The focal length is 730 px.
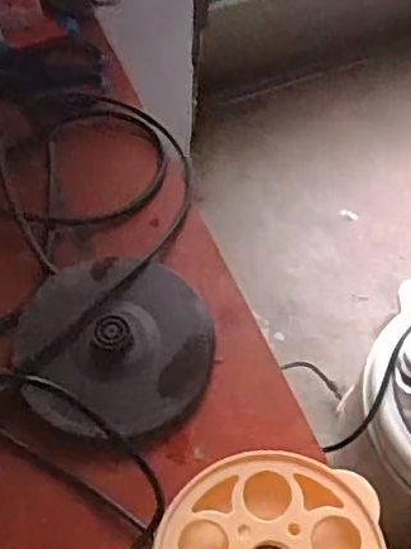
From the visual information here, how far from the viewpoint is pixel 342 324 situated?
106.6 cm

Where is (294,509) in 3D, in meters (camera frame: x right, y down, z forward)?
(0.056, 0.149, 0.457)

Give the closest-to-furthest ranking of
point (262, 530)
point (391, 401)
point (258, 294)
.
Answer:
point (262, 530) < point (391, 401) < point (258, 294)

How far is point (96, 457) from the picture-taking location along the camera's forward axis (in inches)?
20.87

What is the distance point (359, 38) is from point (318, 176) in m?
0.284

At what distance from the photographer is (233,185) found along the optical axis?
116.5 cm

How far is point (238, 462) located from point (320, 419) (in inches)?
20.51

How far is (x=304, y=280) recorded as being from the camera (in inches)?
43.69

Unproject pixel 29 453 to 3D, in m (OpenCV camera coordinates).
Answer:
(-0.127, 0.130, 0.533)

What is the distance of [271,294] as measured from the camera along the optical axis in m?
1.093

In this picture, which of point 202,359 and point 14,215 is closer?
point 202,359

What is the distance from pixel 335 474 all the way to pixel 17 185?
369mm

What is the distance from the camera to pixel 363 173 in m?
1.196

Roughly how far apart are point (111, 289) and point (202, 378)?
0.344 ft

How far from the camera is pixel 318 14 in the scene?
3.941 feet

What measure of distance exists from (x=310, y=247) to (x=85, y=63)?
1.699 ft

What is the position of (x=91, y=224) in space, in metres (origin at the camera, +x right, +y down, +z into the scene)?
(-0.098, -0.043, 0.637)

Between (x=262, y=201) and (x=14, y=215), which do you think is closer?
(x=14, y=215)

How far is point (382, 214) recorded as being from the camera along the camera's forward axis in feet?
3.831

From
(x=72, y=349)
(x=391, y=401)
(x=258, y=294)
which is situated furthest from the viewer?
(x=258, y=294)

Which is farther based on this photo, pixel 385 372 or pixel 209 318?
pixel 385 372

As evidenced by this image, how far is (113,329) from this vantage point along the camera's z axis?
1.833 ft

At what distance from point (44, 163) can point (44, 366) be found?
0.209 metres
